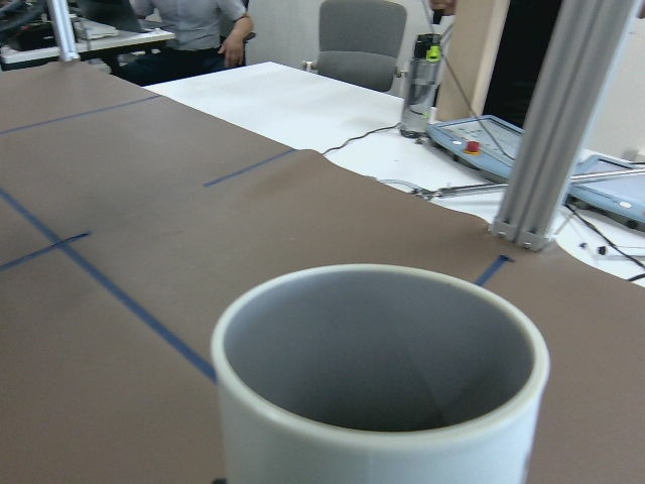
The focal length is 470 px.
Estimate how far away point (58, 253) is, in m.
0.533
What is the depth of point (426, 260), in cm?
55.4
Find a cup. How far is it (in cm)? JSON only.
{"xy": [366, 373], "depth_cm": 15.7}
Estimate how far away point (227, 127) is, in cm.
88.7
